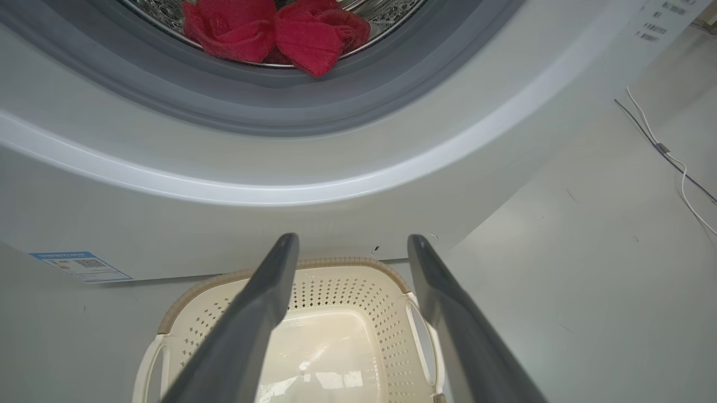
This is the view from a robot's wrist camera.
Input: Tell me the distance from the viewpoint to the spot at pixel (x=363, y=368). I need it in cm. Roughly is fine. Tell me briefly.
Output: It's about 38 cm away.
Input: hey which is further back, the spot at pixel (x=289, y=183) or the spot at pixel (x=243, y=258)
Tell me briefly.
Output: I'd go with the spot at pixel (x=243, y=258).
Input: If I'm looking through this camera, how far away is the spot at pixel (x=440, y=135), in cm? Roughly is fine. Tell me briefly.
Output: I'd say 24 cm.
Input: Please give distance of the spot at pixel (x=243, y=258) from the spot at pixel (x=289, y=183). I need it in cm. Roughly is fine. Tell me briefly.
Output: About 13 cm, straight-line.
